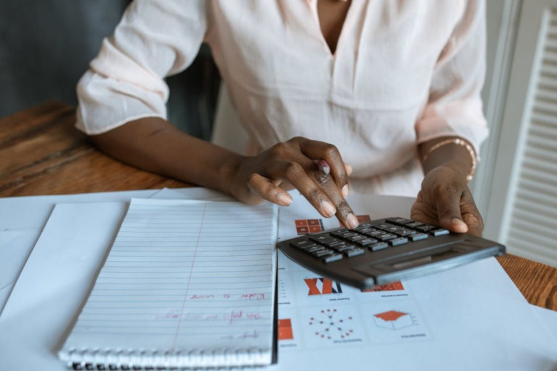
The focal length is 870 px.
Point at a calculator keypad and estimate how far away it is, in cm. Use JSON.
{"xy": [366, 238], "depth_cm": 67.7}
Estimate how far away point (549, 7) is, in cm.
121.2
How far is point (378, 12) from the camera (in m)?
0.924
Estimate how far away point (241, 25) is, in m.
0.932
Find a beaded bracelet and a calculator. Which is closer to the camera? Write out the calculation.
Beaded bracelet: pixel (458, 143), depth ≈ 96.5 cm
Calculator: pixel (385, 250), depth ≈ 65.6 cm
Comparison: 65.6 < 96.5
Closer to the camera: calculator
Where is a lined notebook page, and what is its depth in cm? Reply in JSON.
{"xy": [184, 284], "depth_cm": 66.2}
